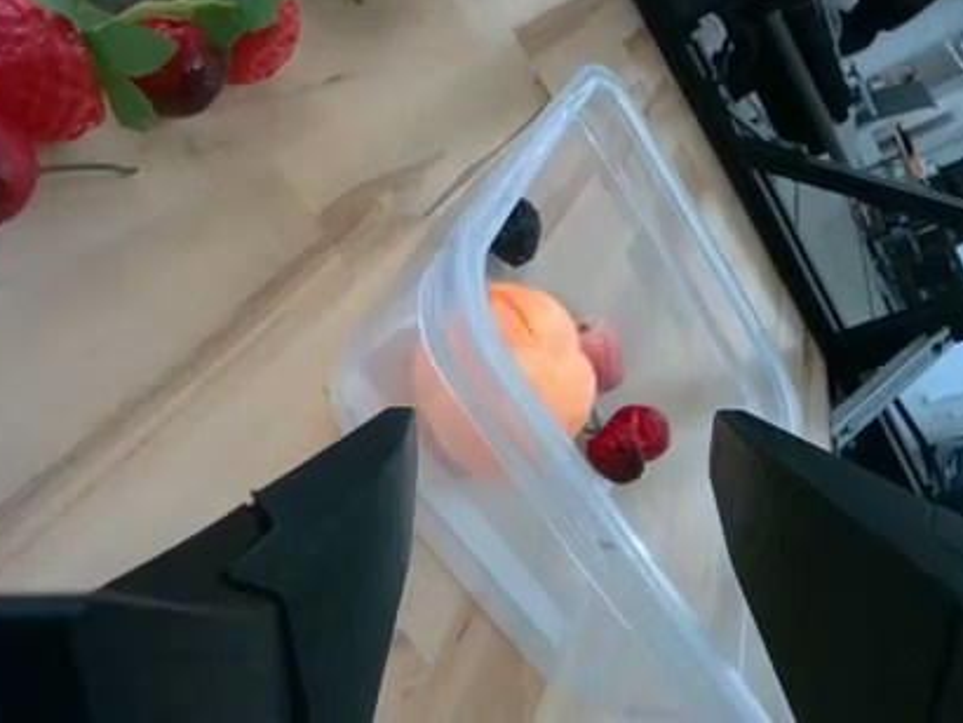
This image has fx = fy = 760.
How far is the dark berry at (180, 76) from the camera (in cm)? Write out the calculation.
Physical span ≈ 2.2 cm
Edge pixels: (171, 115), (194, 27)
Span in pixels = sqrt((194 - 171)^2 + (115 - 27)^2) = 91 px
Depth = focal length * physical span / span in pixels = 760 * 2.2 / 91 = 18.4 cm
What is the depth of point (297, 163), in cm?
22.6
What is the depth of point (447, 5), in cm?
34.5
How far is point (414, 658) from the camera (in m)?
0.197
